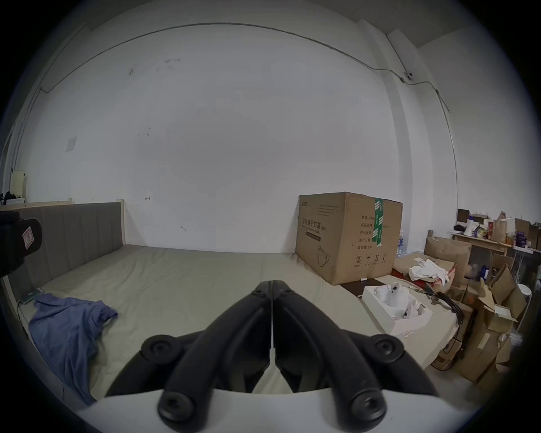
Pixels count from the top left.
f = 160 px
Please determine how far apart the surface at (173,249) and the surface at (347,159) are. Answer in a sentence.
The real-world distance between the surface at (173,249) and the surface at (347,159) is approximately 1744 mm.
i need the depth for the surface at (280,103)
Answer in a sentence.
The picture puts the surface at (280,103) at a depth of 1197 mm.
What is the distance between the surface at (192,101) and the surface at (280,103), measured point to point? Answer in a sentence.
distance from the surface at (192,101) to the surface at (280,103) is roughly 770 mm
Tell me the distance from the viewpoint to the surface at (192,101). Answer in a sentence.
The camera is separated from the surface at (192,101) by 1028 mm.
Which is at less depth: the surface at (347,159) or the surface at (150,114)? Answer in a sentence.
Out of the surface at (347,159) and the surface at (150,114), closest to the camera is the surface at (150,114).
